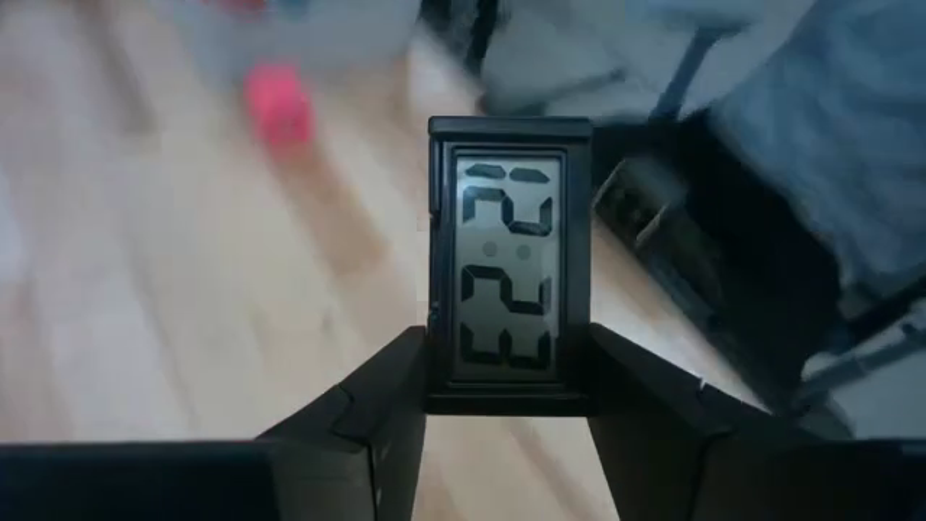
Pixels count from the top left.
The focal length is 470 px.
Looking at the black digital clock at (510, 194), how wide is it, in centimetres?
It measures about 3.4cm.

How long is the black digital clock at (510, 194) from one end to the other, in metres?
It comes to about 0.060m.

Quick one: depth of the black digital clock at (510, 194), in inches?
3.9in or so.

